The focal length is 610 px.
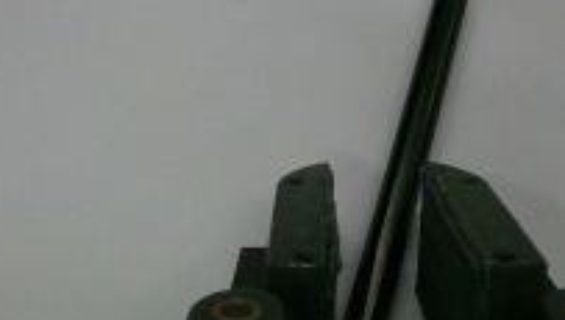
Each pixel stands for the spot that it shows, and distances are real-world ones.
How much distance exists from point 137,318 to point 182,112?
1.71 inches

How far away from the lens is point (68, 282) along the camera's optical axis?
0.381 feet

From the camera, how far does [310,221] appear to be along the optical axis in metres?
0.081

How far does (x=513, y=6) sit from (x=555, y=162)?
0.128ft

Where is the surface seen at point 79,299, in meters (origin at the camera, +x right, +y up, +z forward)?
(-0.038, -0.026, 0.114)

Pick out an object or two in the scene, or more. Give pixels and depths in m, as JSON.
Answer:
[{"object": "thin black brush", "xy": [402, 210], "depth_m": 0.103}]

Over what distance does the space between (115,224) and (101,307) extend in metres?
0.016

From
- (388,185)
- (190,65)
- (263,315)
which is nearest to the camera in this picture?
(263,315)

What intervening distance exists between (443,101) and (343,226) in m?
0.039

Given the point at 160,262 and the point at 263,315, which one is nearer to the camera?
the point at 263,315

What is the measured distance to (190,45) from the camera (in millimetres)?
138

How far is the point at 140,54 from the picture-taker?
0.139 m

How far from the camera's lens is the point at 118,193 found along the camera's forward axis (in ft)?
0.405

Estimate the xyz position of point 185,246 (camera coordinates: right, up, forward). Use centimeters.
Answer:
(-1.8, -1.7, 11.7)

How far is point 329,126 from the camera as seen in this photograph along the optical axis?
124 millimetres

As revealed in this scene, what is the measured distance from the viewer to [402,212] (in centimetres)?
10.1

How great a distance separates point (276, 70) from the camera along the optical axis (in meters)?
0.132

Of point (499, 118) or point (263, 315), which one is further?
point (499, 118)
